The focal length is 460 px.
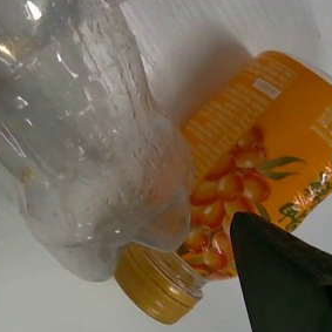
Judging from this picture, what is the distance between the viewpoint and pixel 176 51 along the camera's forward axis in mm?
191

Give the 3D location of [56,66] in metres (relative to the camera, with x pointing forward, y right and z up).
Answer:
(0.120, -0.029, 0.027)

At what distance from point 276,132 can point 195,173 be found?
0.109 feet

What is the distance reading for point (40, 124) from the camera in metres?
0.122

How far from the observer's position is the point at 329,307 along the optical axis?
81 millimetres

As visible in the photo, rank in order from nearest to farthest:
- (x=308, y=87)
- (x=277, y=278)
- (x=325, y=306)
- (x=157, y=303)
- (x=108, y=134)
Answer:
(x=325, y=306) < (x=277, y=278) < (x=108, y=134) < (x=308, y=87) < (x=157, y=303)

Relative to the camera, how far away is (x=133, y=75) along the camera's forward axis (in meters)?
0.134

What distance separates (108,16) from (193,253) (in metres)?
0.096

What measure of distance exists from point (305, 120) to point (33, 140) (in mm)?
98

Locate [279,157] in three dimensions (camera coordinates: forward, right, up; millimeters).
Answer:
(171, 41, 3)

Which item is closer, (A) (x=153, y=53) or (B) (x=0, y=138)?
(B) (x=0, y=138)

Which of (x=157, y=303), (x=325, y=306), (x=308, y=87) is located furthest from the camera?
(x=157, y=303)

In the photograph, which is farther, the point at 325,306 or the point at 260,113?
the point at 260,113

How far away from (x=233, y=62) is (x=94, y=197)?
10.5 centimetres

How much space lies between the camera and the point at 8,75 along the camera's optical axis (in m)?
0.114

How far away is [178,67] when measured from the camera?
195mm

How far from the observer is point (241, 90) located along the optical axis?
0.602 feet

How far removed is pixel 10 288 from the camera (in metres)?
0.197

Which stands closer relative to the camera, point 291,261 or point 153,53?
point 291,261

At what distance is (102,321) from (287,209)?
11.7cm

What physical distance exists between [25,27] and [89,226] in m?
0.061

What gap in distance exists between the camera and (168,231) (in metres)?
0.148

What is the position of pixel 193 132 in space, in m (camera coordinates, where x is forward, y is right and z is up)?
(0.189, 0.011, 0.014)
